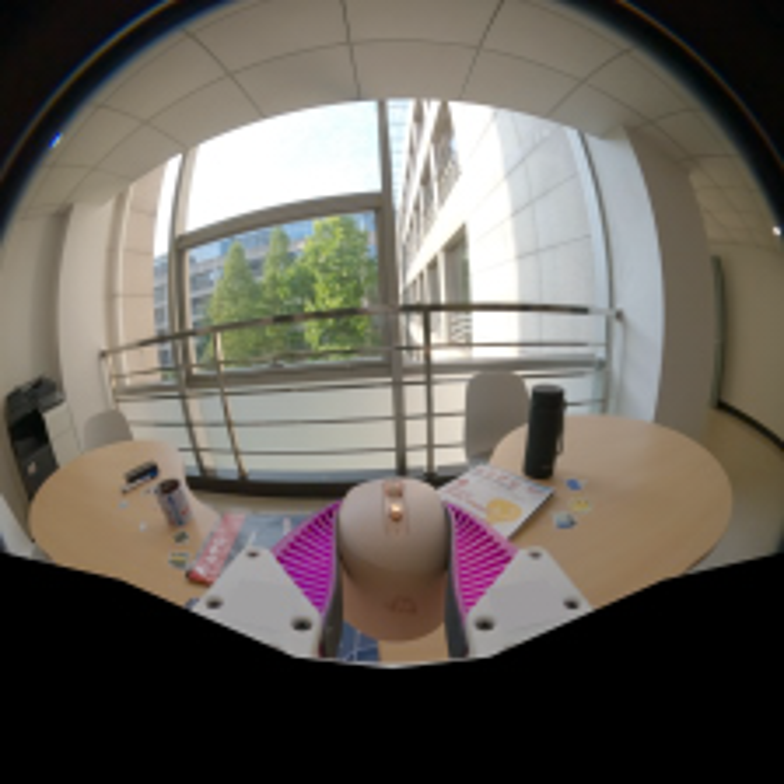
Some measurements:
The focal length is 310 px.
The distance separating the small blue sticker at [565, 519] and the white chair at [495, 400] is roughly 929mm.
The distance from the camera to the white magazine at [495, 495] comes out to 595mm.
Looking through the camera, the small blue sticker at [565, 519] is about 491mm away.
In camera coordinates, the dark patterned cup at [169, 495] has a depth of 481mm.
